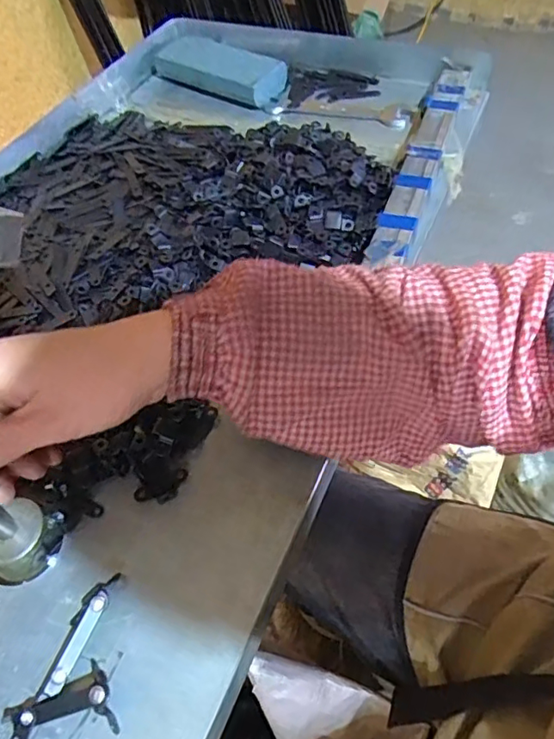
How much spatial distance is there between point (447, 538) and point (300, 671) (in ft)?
0.61

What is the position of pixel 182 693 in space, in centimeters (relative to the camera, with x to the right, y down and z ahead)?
(-4.7, 16.3, 27.1)

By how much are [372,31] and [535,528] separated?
5.442 feet

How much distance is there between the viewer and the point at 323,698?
50.2cm

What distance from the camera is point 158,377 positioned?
0.28m

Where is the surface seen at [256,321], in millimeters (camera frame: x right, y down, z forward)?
(-11, -25, 285)

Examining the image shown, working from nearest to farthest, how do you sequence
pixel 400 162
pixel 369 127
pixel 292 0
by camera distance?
pixel 400 162
pixel 369 127
pixel 292 0

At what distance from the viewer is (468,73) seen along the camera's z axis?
56.5 cm

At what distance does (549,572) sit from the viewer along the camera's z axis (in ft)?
1.41

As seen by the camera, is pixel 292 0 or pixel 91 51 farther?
pixel 292 0

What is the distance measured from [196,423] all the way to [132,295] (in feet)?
0.41

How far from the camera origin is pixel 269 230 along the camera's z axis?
443mm

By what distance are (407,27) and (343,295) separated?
2342mm

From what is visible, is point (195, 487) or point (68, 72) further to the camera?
point (68, 72)

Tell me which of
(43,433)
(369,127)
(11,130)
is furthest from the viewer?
(11,130)

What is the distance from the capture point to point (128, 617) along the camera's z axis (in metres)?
0.30

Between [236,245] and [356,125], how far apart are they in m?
0.22

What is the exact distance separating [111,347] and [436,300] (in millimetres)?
180

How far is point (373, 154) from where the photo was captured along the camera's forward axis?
1.712ft

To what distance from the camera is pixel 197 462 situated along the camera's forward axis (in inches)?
13.70

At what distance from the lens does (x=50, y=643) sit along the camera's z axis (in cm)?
29.0

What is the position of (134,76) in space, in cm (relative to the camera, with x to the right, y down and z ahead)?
(-16.9, -34.8, 64.1)
